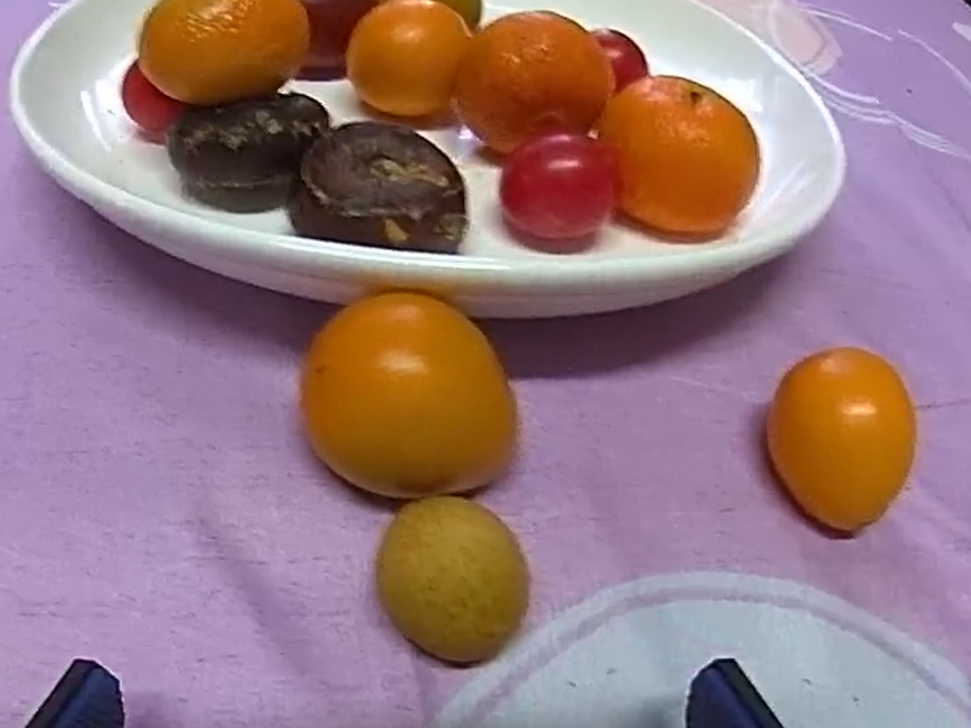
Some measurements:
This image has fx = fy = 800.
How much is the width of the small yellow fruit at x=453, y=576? 2.7 cm or so.
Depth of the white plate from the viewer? Somewhere near 21.7 cm.
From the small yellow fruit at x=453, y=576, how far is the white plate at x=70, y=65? It comes to 20.5 cm.
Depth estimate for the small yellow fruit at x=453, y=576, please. Its depth is about 12.6 cm.
